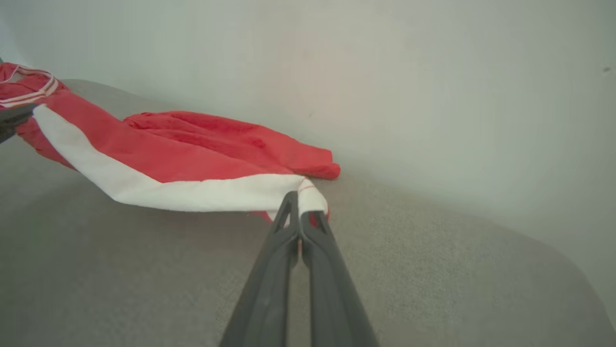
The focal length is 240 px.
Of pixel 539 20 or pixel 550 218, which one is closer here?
pixel 539 20

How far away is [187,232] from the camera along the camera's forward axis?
0.819 ft

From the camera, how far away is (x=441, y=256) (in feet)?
0.89

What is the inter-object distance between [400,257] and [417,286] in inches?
1.35

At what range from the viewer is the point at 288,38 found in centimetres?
41.4

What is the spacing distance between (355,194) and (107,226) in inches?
11.51

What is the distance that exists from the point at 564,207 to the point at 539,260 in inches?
8.12

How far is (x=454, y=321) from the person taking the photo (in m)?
0.22

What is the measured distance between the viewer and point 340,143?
0.51 m

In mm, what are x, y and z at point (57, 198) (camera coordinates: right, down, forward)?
(-290, 8, 258)

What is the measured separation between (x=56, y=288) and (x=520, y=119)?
2.010 ft

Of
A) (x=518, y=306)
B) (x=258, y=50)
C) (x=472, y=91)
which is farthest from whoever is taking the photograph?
(x=258, y=50)

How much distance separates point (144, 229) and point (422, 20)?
45.1 cm

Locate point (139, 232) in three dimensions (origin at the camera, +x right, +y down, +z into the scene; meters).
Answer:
(-0.178, 0.042, 0.243)

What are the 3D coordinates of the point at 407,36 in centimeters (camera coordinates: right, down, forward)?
(14.8, -23.3, 34.8)

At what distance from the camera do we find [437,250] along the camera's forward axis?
27.6cm

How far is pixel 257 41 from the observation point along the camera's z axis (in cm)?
43.8

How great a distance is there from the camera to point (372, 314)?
0.704 feet

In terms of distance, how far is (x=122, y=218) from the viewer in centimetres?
25.2

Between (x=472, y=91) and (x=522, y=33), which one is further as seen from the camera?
(x=472, y=91)

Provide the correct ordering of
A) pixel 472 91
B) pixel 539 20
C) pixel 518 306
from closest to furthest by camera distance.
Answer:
1. pixel 518 306
2. pixel 539 20
3. pixel 472 91

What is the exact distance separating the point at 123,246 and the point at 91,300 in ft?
0.17

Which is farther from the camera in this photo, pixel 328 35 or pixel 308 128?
pixel 308 128
